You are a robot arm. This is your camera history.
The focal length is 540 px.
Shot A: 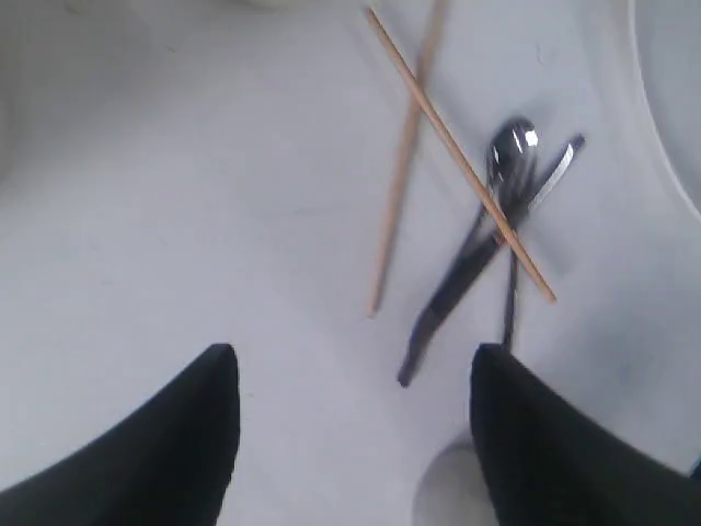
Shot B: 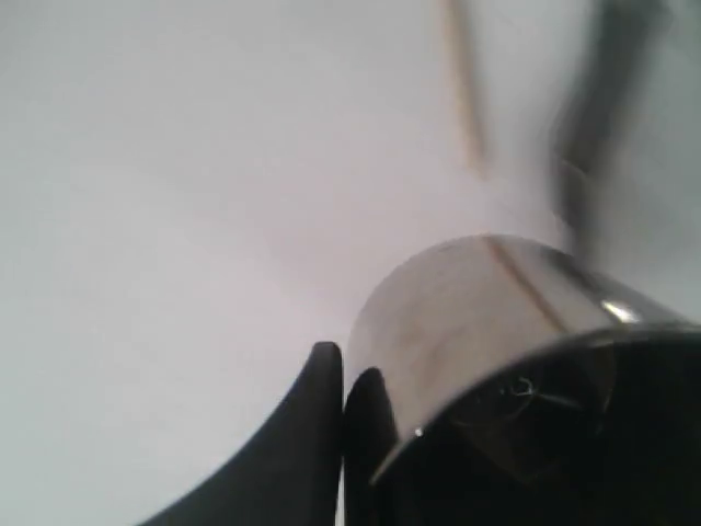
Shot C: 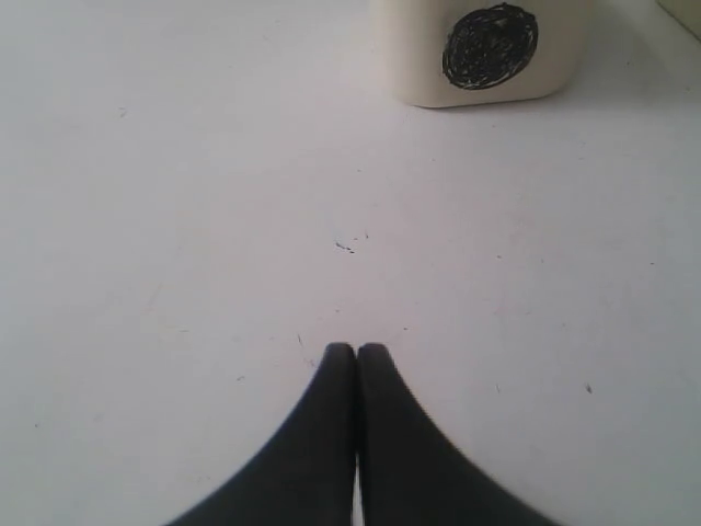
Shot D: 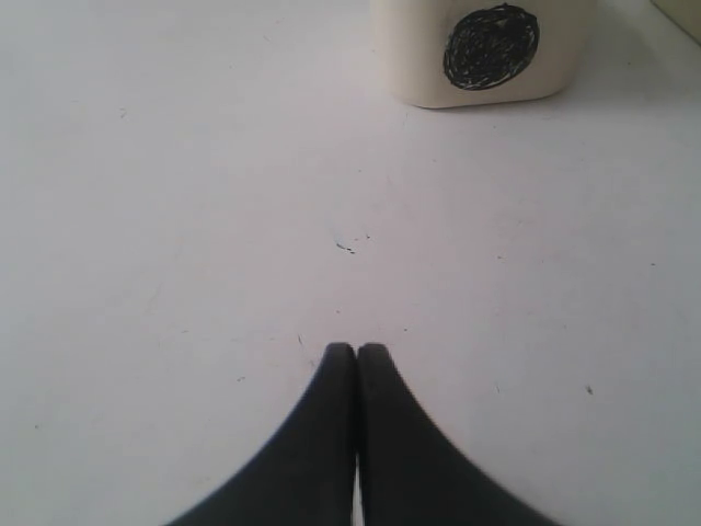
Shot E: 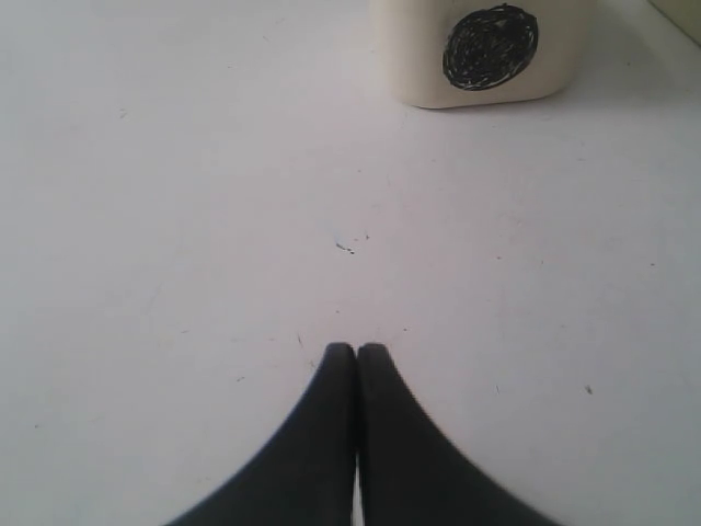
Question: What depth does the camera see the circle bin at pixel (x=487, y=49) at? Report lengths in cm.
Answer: approx. 38.0 centimetres

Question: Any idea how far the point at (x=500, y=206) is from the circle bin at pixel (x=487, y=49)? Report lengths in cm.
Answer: approx. 11.9 centimetres

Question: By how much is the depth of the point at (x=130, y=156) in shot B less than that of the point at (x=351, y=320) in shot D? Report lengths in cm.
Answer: 6.6 centimetres

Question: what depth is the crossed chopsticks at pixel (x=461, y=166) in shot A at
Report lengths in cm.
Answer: approx. 36.2 centimetres

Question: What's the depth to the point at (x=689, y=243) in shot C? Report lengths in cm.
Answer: approx. 31.1 centimetres

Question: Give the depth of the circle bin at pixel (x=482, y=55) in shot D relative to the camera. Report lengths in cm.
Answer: approx. 38.2 centimetres

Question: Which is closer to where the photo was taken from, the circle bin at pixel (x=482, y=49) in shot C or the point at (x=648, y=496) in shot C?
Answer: the point at (x=648, y=496) in shot C

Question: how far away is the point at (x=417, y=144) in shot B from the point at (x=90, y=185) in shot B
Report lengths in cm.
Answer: approx. 13.0 centimetres

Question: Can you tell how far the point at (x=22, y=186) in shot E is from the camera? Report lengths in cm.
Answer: approx. 38.2 centimetres

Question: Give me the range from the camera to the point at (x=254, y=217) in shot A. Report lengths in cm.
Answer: approx. 31.5 centimetres

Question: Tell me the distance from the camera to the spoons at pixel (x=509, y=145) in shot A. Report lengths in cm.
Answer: approx. 37.3 centimetres

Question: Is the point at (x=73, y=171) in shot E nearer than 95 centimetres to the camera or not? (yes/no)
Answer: yes

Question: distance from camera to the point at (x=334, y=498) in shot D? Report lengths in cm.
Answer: approx. 6.5 centimetres

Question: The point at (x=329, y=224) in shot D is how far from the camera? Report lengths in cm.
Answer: approx. 33.6 centimetres

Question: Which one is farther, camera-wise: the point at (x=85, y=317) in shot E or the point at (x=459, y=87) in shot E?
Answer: the point at (x=459, y=87) in shot E

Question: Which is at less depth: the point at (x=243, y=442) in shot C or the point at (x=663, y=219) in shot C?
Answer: the point at (x=243, y=442) in shot C

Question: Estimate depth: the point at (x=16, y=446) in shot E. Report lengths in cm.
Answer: approx. 24.0 centimetres

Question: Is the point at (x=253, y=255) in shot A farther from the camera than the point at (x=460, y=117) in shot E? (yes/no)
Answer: no

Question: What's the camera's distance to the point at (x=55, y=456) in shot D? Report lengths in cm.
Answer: approx. 23.6 centimetres

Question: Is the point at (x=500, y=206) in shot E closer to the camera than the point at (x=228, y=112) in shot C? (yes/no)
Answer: yes

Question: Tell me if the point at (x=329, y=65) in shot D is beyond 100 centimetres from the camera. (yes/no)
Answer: no

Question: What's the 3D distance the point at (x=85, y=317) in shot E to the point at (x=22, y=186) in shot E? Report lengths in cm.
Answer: approx. 14.8 centimetres

